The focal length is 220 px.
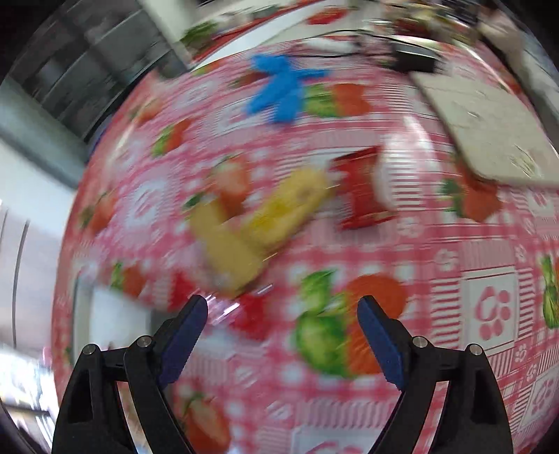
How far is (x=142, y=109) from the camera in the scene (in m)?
0.338

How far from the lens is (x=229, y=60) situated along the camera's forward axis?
337 mm

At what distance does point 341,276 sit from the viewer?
0.499 ft

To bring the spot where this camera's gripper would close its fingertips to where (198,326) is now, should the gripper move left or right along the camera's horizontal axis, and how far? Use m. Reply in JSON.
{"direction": "left", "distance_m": 0.042}

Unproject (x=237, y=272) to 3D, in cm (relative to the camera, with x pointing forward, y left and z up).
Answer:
(15.7, 3.4, -2.5)

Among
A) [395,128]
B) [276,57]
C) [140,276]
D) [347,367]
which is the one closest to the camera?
[347,367]

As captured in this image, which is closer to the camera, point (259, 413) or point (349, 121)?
point (259, 413)

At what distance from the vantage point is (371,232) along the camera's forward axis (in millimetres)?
156

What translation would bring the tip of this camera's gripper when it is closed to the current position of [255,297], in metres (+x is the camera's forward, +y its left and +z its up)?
(0.036, 0.022, -0.009)

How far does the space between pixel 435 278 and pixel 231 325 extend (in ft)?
0.541

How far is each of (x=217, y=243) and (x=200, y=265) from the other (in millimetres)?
36

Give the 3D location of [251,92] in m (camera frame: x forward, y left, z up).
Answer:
(0.263, 0.046, 0.218)

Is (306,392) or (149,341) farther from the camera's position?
(306,392)

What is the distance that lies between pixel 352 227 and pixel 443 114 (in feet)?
0.589

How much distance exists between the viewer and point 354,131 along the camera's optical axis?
0.191 m

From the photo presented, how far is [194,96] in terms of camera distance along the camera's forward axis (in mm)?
317

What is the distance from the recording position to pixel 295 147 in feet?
0.665

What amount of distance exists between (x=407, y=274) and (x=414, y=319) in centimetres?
3.4

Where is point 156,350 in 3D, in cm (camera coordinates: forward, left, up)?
(6.2, 4.7, -4.2)

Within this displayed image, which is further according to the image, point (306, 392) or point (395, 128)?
point (395, 128)

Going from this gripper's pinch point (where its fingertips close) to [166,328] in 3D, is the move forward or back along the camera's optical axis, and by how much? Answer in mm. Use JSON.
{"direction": "back", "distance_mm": 53}

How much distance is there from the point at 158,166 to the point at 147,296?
0.185m

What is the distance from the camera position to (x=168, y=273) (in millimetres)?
196

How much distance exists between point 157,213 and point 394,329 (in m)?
0.261

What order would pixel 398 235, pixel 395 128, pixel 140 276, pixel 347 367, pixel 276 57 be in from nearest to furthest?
pixel 347 367 → pixel 398 235 → pixel 395 128 → pixel 140 276 → pixel 276 57

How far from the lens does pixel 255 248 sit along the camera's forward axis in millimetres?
161

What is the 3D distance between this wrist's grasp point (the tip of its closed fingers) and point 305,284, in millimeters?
33
